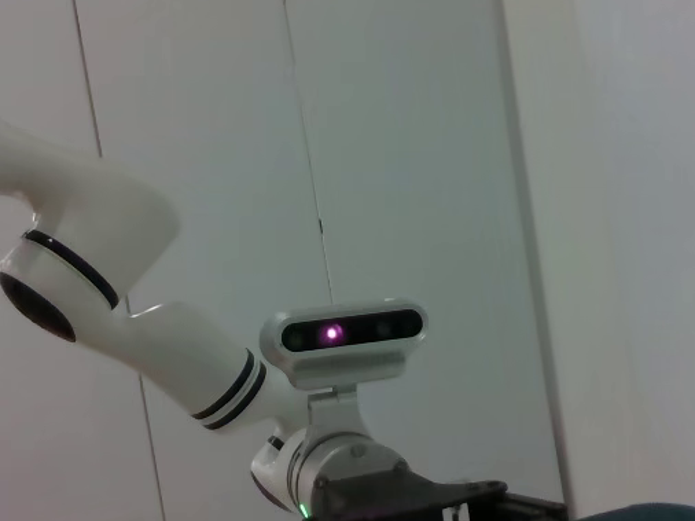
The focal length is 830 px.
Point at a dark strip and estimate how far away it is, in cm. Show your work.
Position in the image: (35, 237)
Edges: (30, 229), (118, 299)
Apparent span = √((118 − 30)² + (299 − 229)²) = 112 px
Physical span ≈ 6.6 cm
Distance from the camera = focal length × physical span ÷ apparent span = 830 × 6.6 ÷ 112 = 48.9 cm
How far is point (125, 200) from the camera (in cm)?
52.8
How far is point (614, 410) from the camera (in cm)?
107.9
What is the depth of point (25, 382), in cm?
125.7
